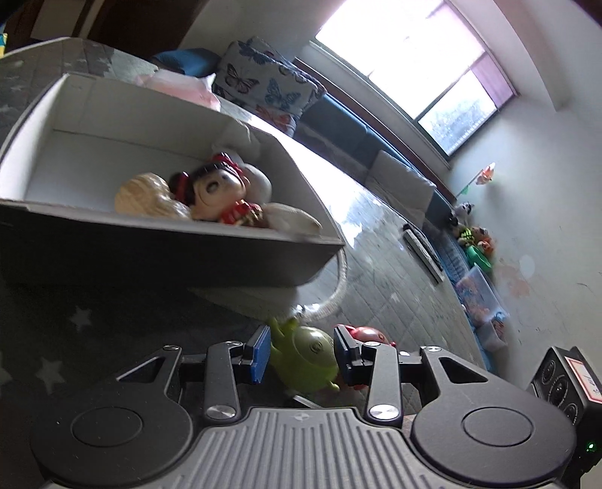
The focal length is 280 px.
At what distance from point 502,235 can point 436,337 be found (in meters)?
2.13

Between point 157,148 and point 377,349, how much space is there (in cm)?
31.1

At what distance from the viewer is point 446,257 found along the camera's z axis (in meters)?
2.13

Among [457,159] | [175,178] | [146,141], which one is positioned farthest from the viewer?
[457,159]

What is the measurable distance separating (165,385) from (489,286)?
207.5 centimetres

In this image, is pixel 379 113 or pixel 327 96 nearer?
pixel 327 96

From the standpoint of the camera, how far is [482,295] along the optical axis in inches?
65.48

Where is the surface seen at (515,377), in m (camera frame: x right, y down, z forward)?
(1.499, 0.795, 1.434)

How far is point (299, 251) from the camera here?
0.24 metres

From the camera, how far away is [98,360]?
131 mm

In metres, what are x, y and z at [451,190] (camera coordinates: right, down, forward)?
(1.580, -0.786, 2.602)

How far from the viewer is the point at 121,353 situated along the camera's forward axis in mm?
144

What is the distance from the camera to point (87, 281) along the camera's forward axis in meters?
0.15

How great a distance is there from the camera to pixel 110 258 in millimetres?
145

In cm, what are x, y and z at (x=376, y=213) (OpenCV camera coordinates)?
(17.4, -11.9, 64.2)

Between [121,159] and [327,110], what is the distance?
1.77 m

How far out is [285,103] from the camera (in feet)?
4.75

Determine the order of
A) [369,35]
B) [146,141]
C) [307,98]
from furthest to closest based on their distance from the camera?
[369,35] → [307,98] → [146,141]

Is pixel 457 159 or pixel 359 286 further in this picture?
pixel 457 159

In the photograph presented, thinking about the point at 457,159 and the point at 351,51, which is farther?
the point at 457,159

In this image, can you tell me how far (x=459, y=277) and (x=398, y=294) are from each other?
1835 millimetres

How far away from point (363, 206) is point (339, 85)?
210.6cm

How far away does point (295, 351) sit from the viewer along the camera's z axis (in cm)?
16.3
